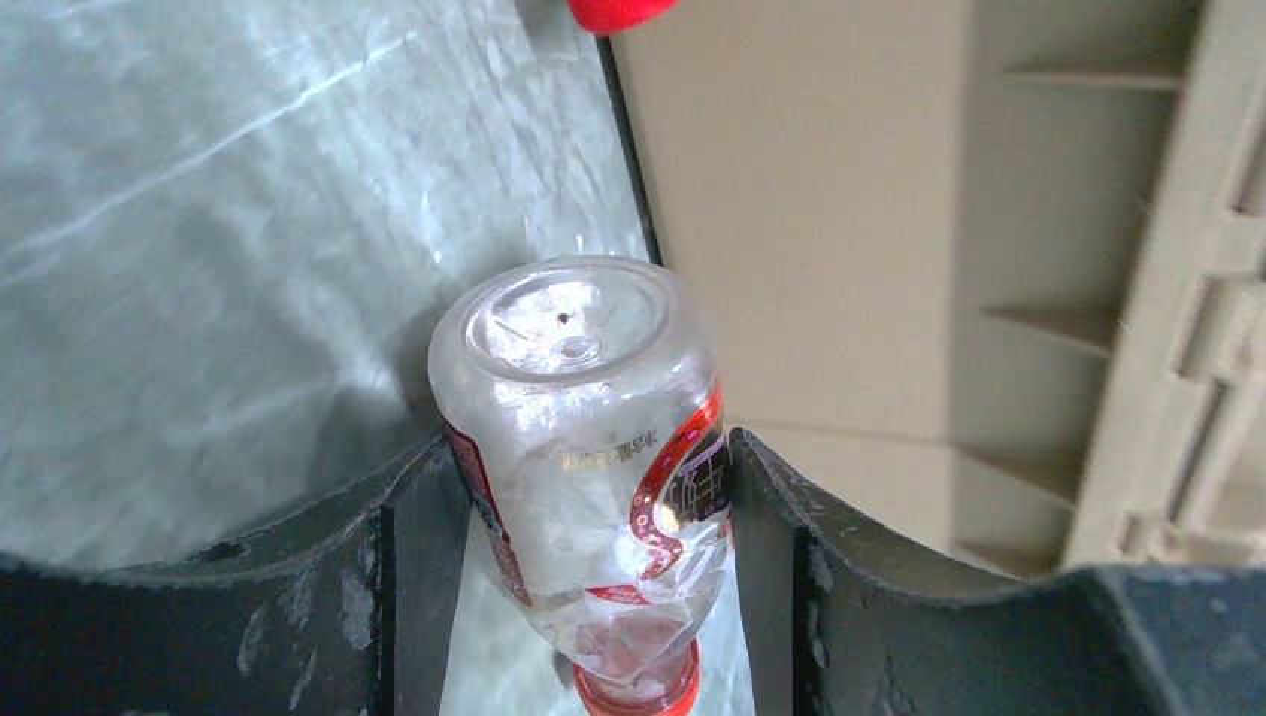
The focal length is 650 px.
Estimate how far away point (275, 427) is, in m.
0.118
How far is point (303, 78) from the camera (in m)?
0.119
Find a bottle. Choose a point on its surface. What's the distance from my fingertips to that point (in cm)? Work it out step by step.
Where the fingertips would meet: at (604, 438), depth ≈ 14.9 cm
Bottle: at (574, 351), depth ≈ 13.1 cm
Ahead = object depth - fingertip depth = 13.1 - 14.9 = -1.8 cm
Right of the fingertips ≈ -0.6 cm
Down from the fingertips ≈ -2.0 cm
Total distance = √(ahead² + right² + down²) = √((-1.8)² + (-0.6)² + (-2.0)²) = 2.8 cm
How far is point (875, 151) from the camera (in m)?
0.190
